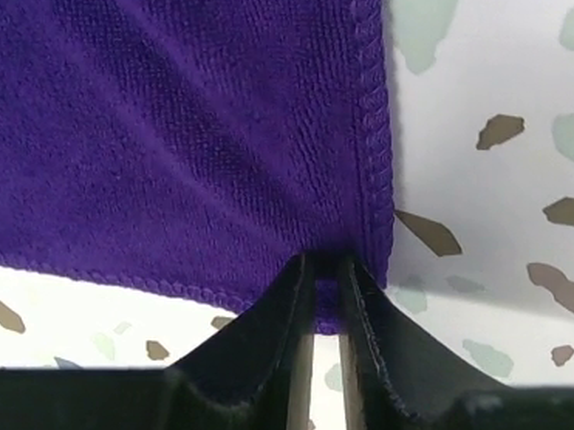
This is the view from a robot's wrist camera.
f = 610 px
how far do I still have to push forward to be even with the purple towel at [104, 48]
I need it in millimeters.
Answer: about 26 millimetres
hand lined up w/ the purple towel at [104, 48] to within 30 millimetres? Reply YES or NO.
Answer: NO
